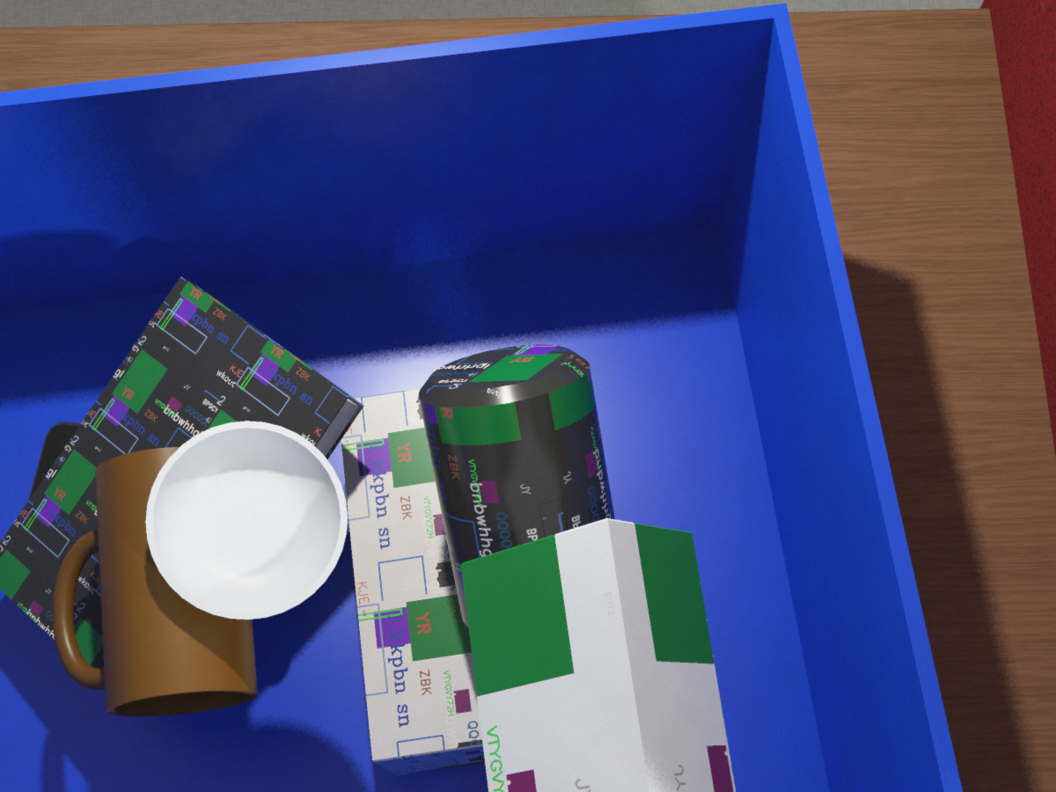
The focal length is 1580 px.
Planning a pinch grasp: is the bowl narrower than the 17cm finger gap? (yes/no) yes
